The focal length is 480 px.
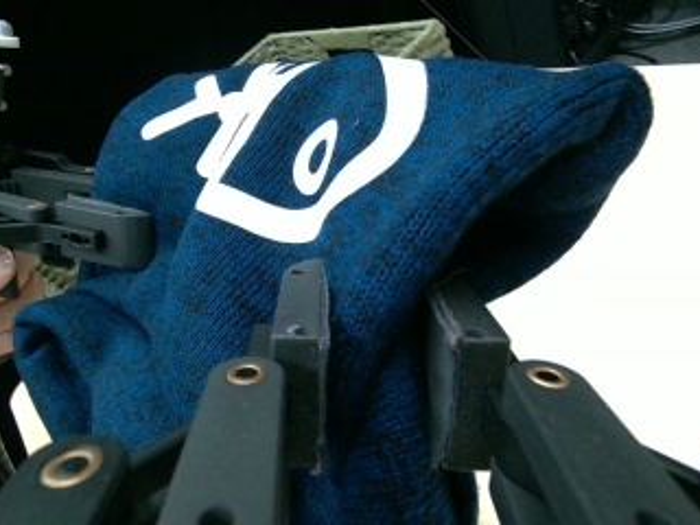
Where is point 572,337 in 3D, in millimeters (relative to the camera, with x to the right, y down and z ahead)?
(134, 46, 296)

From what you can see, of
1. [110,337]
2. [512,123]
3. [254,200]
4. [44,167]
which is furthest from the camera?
[44,167]

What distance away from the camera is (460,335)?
0.07 m

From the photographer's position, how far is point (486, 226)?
3.97 inches

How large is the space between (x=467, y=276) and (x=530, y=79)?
0.04m

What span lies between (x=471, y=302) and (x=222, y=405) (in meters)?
0.05

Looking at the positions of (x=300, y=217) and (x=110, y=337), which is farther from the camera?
(x=110, y=337)

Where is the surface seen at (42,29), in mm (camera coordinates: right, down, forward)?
(-552, -419, 814)

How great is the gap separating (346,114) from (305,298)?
0.187 ft

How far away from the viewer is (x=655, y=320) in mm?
283

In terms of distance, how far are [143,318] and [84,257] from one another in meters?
0.04

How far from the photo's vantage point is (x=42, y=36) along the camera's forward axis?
0.82 m

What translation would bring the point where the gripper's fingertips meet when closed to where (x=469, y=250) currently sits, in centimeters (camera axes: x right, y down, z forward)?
(2.3, -0.9, -1.2)

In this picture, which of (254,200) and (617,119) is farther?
(254,200)

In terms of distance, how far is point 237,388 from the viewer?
2.42 inches

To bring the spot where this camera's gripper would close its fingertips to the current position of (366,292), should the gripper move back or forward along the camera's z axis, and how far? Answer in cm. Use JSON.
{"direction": "back", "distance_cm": 3.2}

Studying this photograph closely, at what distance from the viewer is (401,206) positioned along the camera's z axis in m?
0.08

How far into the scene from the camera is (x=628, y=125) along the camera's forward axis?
85 millimetres

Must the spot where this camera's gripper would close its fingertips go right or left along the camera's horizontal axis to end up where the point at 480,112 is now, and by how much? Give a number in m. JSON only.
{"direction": "right", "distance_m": 0.021}

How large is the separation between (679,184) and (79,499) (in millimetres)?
391

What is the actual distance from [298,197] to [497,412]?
6.7 centimetres

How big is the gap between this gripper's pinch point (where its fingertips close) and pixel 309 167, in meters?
0.03

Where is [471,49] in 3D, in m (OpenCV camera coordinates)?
(0.367, -0.648, 1.464)

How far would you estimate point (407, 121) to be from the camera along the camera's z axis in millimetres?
99

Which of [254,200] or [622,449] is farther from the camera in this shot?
[254,200]

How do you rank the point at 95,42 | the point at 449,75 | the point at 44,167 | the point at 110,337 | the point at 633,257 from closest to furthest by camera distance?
the point at 449,75, the point at 110,337, the point at 44,167, the point at 633,257, the point at 95,42

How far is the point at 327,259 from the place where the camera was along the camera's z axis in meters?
0.09
